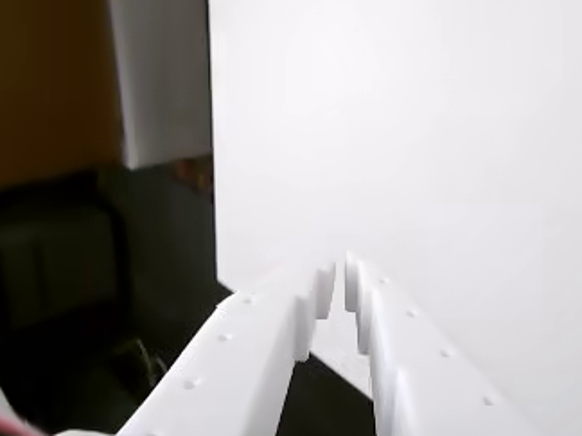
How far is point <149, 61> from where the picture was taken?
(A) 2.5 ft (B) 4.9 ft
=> A
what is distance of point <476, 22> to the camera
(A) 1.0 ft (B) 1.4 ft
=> A
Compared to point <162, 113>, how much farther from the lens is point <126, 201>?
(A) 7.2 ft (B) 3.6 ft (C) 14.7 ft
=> A
